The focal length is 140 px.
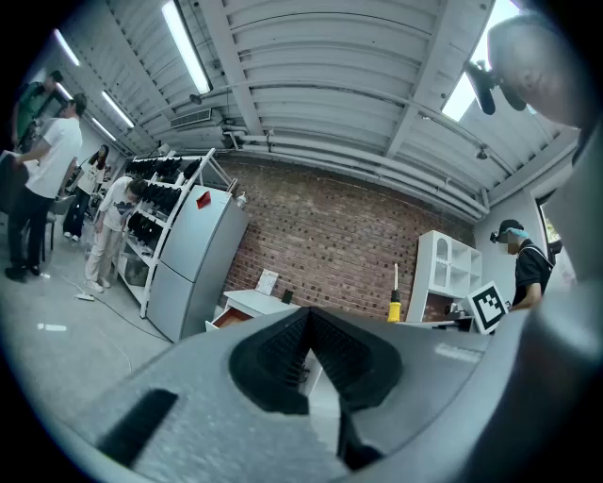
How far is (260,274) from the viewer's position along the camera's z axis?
1.601 meters

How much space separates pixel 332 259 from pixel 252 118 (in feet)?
7.335

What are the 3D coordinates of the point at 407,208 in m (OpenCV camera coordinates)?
(1.440, -0.462, 1.720)

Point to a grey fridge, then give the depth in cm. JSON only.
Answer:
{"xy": [188, 255], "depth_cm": 105.2}

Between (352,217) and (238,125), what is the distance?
2206 mm

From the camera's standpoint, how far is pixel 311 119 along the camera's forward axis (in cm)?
155.5

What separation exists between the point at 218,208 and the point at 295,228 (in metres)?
0.890

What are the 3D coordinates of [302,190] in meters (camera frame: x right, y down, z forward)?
(-0.027, -0.688, 1.859)

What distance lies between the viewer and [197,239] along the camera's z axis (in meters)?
1.088

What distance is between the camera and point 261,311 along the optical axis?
927mm

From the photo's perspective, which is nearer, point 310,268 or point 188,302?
point 188,302

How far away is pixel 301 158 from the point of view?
1.774 metres

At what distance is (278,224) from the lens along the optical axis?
1.746m

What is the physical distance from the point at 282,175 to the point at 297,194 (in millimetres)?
414

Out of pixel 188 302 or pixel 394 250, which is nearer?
pixel 188 302

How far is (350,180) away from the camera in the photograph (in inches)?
73.59

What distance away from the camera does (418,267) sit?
55.45 inches
